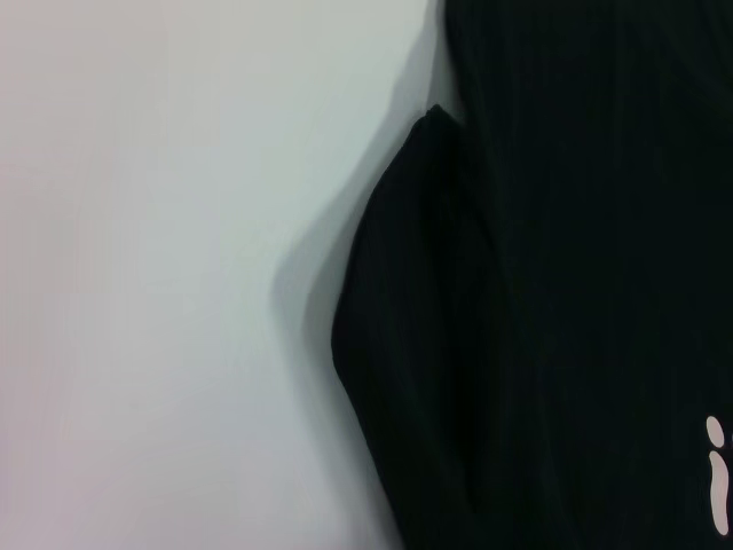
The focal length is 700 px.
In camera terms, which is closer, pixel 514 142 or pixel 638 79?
pixel 514 142

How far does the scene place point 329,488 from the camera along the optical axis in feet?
0.593

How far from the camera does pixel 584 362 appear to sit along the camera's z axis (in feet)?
0.868

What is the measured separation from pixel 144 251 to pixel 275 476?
6.4 centimetres

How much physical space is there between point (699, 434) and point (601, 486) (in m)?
0.073

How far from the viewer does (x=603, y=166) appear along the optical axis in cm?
31.3

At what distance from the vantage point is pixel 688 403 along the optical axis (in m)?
0.296

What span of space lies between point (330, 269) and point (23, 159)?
84 millimetres

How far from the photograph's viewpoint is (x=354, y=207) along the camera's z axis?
0.713 feet

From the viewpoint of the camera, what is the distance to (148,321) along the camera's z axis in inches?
6.52

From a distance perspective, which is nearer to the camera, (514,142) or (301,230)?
(301,230)

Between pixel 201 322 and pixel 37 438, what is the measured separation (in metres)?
0.045

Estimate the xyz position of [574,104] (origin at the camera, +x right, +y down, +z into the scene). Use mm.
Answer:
(97, -78, 316)

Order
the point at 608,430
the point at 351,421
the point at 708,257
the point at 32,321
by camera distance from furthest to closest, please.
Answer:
the point at 708,257
the point at 608,430
the point at 351,421
the point at 32,321

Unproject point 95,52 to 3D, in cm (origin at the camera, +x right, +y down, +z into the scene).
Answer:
(-6.7, -5.8, 17.9)

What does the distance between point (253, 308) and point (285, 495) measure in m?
0.048

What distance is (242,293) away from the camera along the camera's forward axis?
0.183 meters

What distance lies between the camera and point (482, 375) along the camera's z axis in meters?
0.218

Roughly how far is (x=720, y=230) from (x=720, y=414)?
107 mm

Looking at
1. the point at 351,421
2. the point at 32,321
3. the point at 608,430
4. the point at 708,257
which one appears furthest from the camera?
the point at 708,257

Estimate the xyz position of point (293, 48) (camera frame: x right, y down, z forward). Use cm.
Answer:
(-2.1, -7.3, 22.3)

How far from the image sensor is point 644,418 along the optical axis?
27.4cm

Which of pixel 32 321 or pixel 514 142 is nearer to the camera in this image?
pixel 32 321
